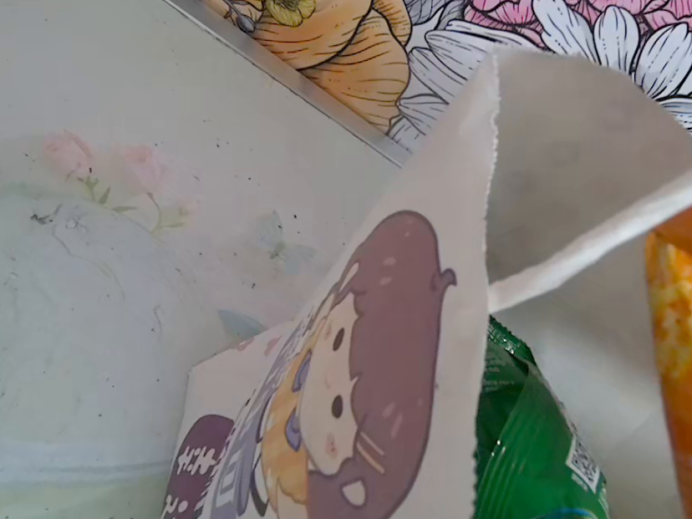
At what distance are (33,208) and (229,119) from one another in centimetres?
13.7

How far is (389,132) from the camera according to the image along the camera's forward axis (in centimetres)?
51.9

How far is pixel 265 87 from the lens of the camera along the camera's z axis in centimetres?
44.8

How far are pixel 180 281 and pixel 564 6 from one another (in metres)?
0.31

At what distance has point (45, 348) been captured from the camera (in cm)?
30.9

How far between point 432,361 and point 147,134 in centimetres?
32.3

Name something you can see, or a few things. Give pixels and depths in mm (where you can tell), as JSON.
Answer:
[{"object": "cartoon-girl panel", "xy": [331, 392], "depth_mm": 131}, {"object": "green packet", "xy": [537, 488]}]

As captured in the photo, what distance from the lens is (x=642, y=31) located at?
37.8 centimetres

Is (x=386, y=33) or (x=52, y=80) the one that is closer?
(x=52, y=80)

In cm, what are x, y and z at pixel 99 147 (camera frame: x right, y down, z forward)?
(-13.9, -6.2, 36.3)

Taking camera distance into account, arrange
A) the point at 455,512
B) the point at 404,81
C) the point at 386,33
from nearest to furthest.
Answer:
the point at 455,512, the point at 386,33, the point at 404,81

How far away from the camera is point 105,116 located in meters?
0.37

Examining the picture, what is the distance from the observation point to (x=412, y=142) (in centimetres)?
52.1

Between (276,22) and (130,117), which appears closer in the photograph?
(130,117)

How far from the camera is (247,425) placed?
183 mm

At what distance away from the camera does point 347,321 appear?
13.4cm

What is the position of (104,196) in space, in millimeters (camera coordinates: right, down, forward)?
(-132, -34, 352)

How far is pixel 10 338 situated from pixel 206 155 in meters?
0.15
